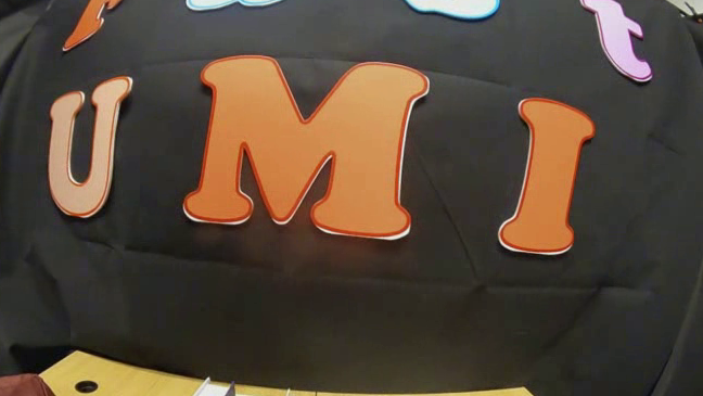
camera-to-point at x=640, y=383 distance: 22.3 inches.
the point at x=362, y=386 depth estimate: 22.9 inches.
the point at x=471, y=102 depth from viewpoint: 21.1 inches.
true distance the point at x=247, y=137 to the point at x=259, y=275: 10.1 inches.
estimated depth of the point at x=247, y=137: 20.9 inches.
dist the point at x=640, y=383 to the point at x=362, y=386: 31.2 inches.
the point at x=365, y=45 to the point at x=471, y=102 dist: 8.1 inches.
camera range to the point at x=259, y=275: 21.7 inches.
